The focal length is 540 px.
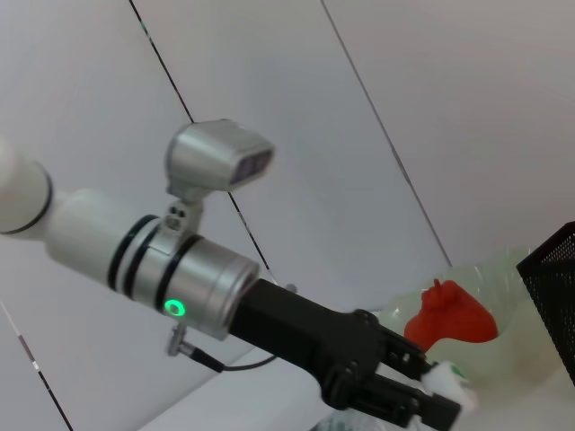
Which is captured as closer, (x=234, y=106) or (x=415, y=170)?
(x=415, y=170)

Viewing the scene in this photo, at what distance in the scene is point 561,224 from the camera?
557mm

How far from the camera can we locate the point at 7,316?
80.6cm

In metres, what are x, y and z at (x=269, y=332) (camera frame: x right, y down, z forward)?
(-0.017, 0.079, 0.372)

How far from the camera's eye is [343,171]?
2.479 feet

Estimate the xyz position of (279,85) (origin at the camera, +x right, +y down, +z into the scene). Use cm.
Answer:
(-2.0, -18.8, 77.8)

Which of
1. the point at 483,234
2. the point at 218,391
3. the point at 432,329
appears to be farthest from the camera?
the point at 218,391

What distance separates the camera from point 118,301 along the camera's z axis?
34.24 inches

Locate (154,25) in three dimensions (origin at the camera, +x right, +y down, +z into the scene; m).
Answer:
(-0.239, -0.328, 0.940)

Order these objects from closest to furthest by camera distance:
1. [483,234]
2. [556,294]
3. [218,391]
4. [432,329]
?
[556,294] < [432,329] < [483,234] < [218,391]

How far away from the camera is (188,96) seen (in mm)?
956

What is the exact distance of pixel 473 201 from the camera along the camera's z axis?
0.624 m

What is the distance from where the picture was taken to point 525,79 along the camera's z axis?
0.524 meters

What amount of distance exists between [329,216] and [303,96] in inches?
7.21

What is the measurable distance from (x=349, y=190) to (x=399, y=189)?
8.8 cm

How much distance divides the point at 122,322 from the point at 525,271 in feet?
2.172

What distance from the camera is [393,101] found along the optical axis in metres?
0.646

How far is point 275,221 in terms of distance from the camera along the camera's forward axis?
921 mm

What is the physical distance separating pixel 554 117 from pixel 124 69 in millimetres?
678

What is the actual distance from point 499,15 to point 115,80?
62.6 cm

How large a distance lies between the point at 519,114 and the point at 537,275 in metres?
0.224

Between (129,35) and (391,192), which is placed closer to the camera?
(391,192)

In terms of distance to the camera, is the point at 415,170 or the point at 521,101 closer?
the point at 521,101
